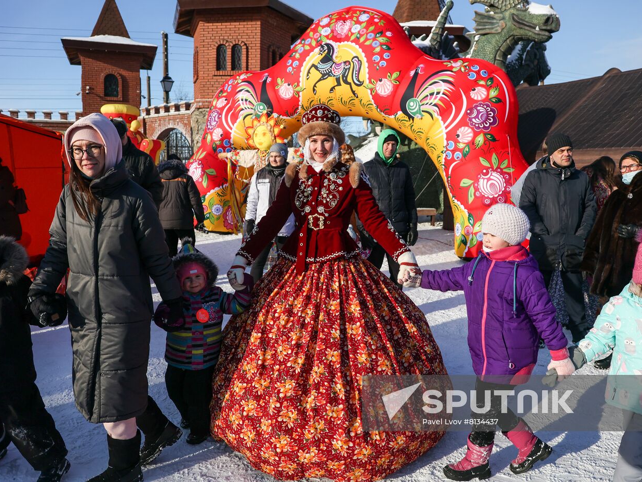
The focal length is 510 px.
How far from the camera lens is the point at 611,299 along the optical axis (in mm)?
2255

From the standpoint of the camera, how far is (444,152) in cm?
708

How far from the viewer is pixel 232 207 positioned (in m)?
9.67

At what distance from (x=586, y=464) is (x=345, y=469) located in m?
1.25

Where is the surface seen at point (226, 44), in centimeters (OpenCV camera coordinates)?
(-369, -769, 2003)

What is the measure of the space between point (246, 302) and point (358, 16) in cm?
641

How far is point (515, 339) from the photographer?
2.25 meters

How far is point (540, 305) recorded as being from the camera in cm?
220

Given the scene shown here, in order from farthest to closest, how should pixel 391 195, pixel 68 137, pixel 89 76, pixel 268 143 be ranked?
1. pixel 89 76
2. pixel 268 143
3. pixel 391 195
4. pixel 68 137

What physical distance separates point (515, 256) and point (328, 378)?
3.31 feet

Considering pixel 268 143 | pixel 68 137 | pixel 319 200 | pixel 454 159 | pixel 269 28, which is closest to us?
pixel 68 137

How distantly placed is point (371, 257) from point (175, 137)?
25361 mm

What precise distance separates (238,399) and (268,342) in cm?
29

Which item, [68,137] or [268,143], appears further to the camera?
[268,143]

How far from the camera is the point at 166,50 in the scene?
29.4 meters

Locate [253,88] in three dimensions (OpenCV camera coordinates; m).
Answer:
(-1.19, -2.70, 8.99)

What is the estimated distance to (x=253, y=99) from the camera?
29.3 ft

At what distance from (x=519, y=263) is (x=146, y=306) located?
65.7 inches

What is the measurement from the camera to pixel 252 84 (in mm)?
9040

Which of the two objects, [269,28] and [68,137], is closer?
[68,137]

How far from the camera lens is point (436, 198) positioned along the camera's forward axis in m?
12.2

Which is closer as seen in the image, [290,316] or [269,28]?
[290,316]

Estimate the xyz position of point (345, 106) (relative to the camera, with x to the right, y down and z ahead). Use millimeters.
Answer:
(397, -2142, 8093)
